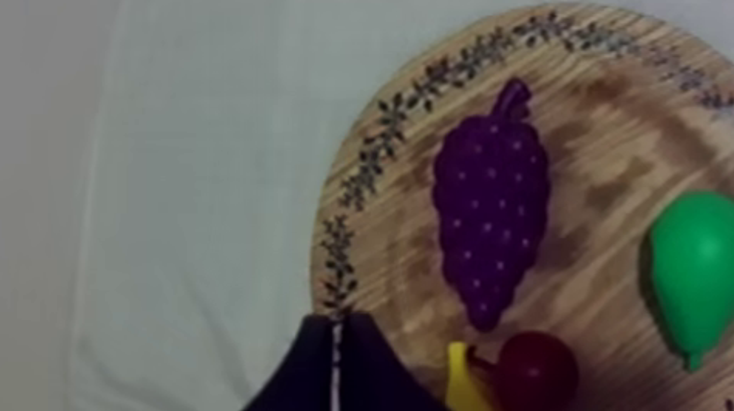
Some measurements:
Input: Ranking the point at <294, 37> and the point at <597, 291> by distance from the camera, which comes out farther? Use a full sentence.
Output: Checking the point at <294, 37> against the point at <597, 291>, the farther from the camera turns out to be the point at <294, 37>.
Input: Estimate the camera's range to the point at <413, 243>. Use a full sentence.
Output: The picture puts the point at <413, 243> at a depth of 38.1 cm.
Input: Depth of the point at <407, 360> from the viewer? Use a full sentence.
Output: From the viewpoint of this photo, the point at <407, 360> is 37.4 cm away.
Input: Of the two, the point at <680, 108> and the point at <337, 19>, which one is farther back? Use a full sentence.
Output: In terms of distance to the camera, between the point at <680, 108> and the point at <337, 19> the larger belongs to the point at <337, 19>.
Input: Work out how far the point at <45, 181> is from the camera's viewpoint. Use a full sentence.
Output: As far as I can tell, the point at <45, 181> is 46.6 cm from the camera.
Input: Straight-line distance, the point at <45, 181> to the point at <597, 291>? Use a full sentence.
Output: The point at <597, 291> lies at a distance from the point at <45, 181> of about 44.2 cm.
